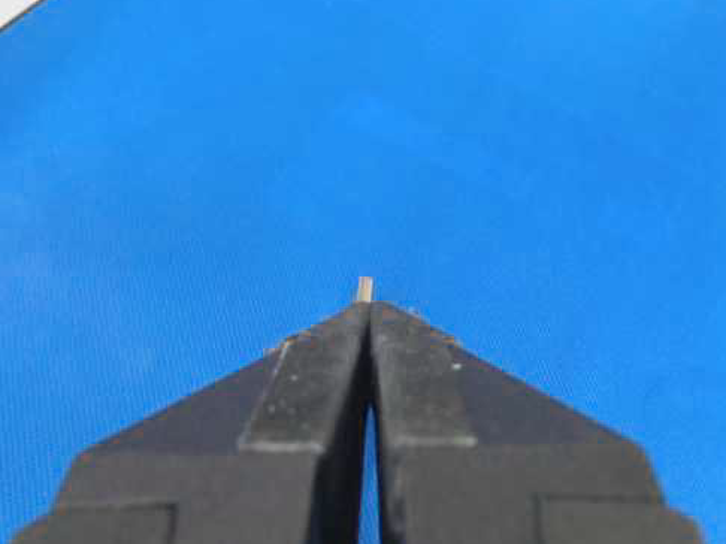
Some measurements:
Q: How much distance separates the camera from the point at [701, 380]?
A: 291 millimeters or so.
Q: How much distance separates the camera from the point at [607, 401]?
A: 279 millimeters or so.
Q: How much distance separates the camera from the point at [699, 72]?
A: 395 millimeters or so.
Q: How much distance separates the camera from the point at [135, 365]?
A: 255 millimeters or so.
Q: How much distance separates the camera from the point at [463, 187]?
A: 323 millimeters or so.
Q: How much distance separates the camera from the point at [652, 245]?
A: 324 millimeters or so.
